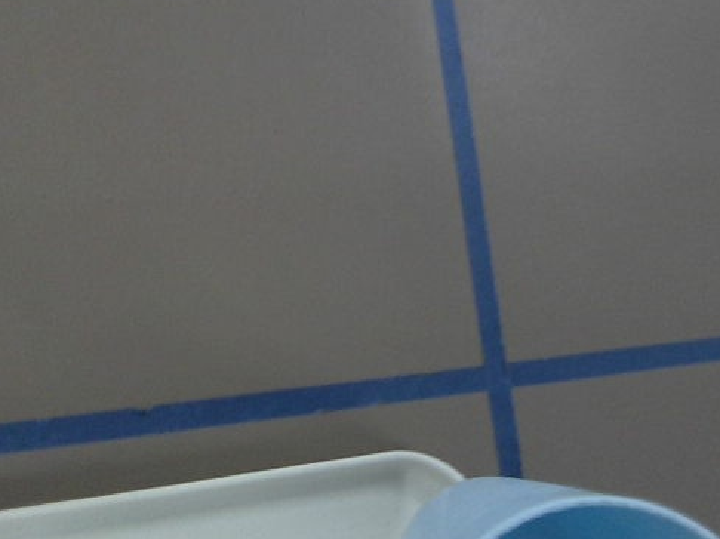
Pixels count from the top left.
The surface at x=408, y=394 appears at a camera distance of 25.9 centimetres.
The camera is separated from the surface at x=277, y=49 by 28.1 centimetres.
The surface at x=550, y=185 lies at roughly 29.5 centimetres from the camera.
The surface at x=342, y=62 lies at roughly 28.6 centimetres from the camera.
